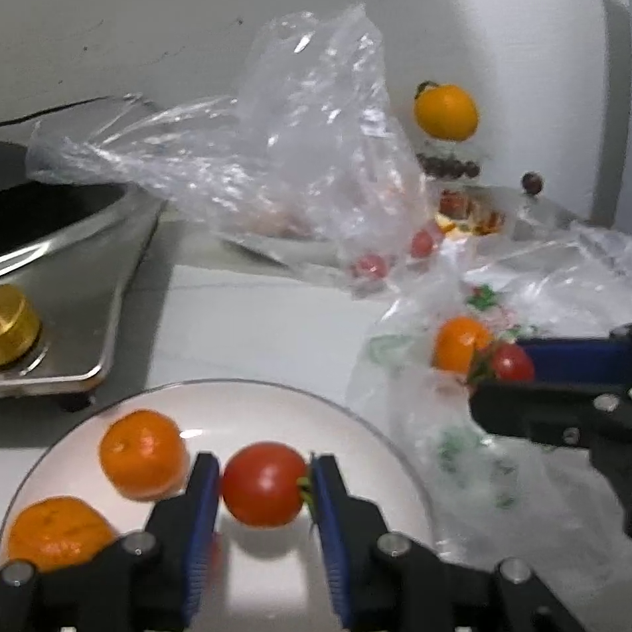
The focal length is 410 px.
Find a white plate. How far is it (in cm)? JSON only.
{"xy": [366, 435], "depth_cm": 17.8}
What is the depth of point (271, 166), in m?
0.30
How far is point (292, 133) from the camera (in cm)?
28.1
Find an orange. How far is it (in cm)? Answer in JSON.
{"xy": [461, 344], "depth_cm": 22.2}
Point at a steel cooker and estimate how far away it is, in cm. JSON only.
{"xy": [0, 309], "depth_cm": 16.2}
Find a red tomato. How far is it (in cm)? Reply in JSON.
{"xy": [263, 485], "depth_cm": 11.3}
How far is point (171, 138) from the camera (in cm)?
37.3
